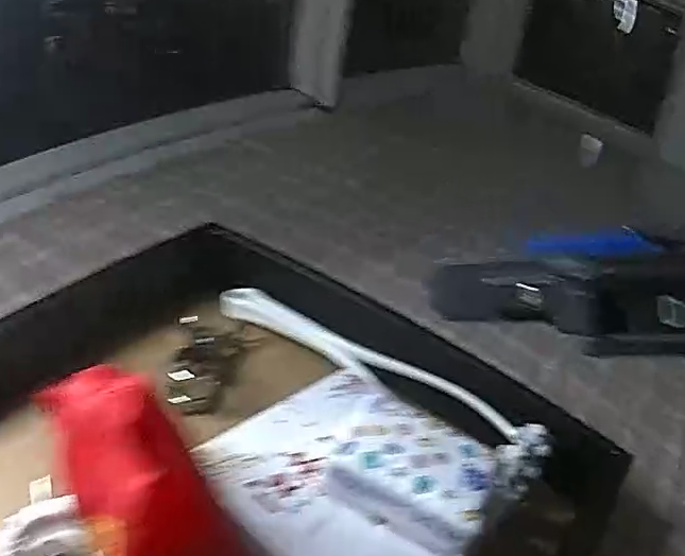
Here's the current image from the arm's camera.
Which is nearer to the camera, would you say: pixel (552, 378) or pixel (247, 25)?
Pixel (552, 378)
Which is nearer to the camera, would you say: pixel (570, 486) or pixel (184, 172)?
Pixel (570, 486)
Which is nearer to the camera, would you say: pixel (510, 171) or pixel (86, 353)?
Pixel (86, 353)
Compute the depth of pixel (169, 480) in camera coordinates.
15.5 cm
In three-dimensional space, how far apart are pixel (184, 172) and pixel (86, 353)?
31.6 cm
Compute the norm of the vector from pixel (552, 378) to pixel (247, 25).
54.2 cm
